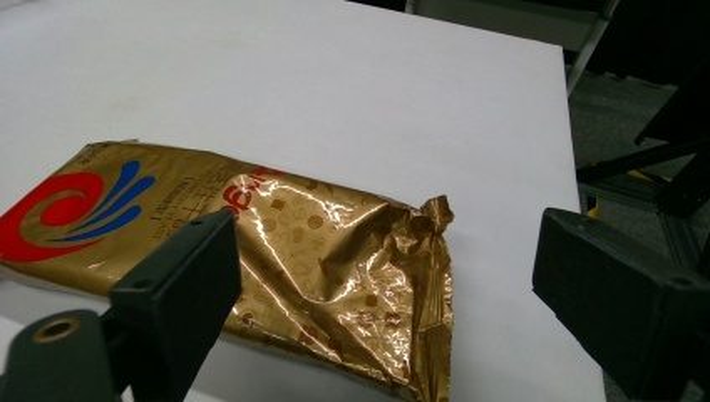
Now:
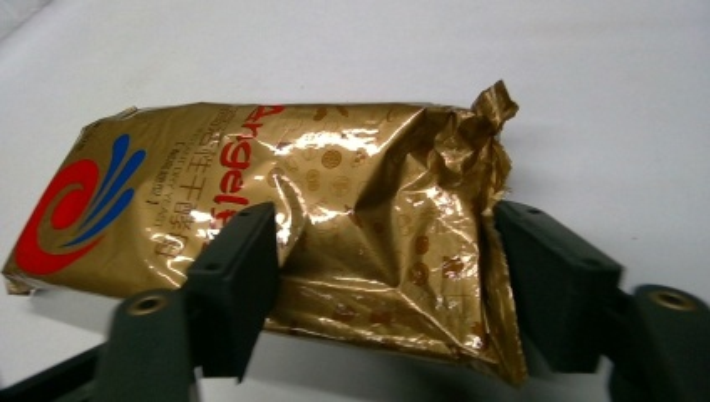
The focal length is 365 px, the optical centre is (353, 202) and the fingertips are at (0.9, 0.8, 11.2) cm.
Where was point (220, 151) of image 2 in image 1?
[224, 189]
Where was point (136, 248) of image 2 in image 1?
[133, 254]
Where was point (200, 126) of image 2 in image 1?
[209, 169]
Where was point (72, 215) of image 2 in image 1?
[69, 216]
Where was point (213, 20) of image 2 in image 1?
[210, 75]
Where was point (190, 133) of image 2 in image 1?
[199, 172]
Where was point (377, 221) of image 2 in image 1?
[340, 275]
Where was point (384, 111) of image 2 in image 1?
[360, 197]
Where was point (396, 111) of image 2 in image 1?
[368, 199]
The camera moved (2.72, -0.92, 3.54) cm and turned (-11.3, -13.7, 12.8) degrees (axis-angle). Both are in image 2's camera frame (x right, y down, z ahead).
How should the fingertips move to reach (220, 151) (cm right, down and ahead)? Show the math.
Same point in image 1: (224, 189)
Lens distortion: small
Without the rotation = (224, 189) rotated by (11.3, 13.7, -12.8) degrees = (307, 137)
Shift in x = 307 − 220 = 87 px
Pixels from centre = 307 − 353 = -46 px
Depth = (focal length × move right − pixels from centre × move ahead) / shift = (365 × 2.72 − (-46) × 3.54) / 87 = (992.8 − (-162.84)) / 87 = 1155.64 / 87 = 13.3 cm
Right of the camera = (x − centre x) × depth / focal length = (220 − 353) × 13.3 / 365 = -4.8 cm
Down from the camera = (y − centre y) × depth / focal length = (151 − 202) × 13.3 / 365 = -1.9 cm
Offset = (right, down, depth) − fingertips = (-4.8, -1.9, 13.3) − (0.9, 0.8, 11.2) = (-5.7, -2.7, 2.1) cm
Between the fingers? no
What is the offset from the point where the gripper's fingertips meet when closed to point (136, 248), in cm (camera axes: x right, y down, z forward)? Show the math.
Same point in image 1: (133, 254)
Lens distortion: small
Without the rotation = (133, 254) rotated by (11.3, 13.7, -12.8) degrees = (248, 213)
Shift in x = 248 − 136 = 112 px
Pixels from centre = 248 − 353 = -105 px
Depth = (focal length × move right − pixels from centre × move ahead) / shift = (365 × 2.72 − (-105) × 3.54) / 112 = (992.8 − (-371.7)) / 112 = 1364.5 / 112 = 12.2 cm
Right of the camera = (x − centre x) × depth / focal length = (136 − 353) × 12.2 / 365 = -7.3 cm
Down from the camera = (y − centre y) × depth / focal length = (248 − 202) × 12.2 / 365 = 1.5 cm
Offset = (right, down, depth) − fingertips = (-7.3, 1.5, 12.2) − (0.9, 0.8, 11.2) = (-8.2, 0.7, 1.0) cm
Between the fingers? no
